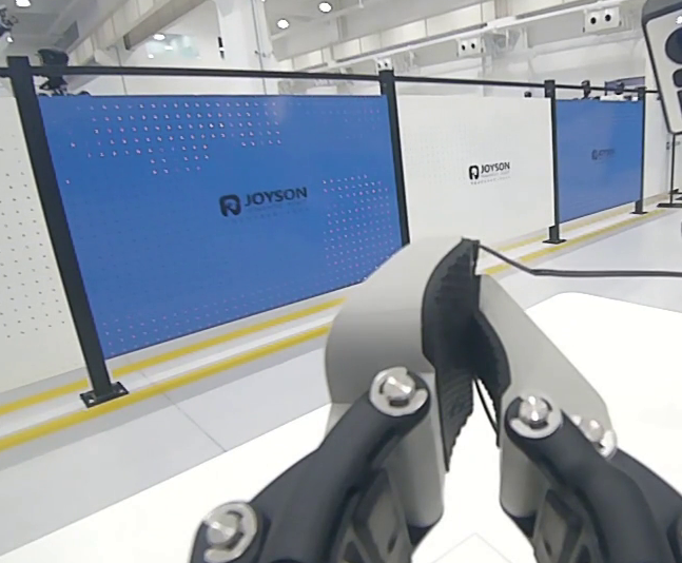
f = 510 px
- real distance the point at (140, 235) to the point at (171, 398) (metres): 0.60
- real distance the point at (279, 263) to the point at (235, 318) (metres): 0.30
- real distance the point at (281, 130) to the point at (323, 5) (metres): 4.26
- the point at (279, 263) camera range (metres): 2.35
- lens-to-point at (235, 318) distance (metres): 2.30
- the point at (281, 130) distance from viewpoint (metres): 2.24
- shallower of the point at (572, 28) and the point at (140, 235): point at (140, 235)
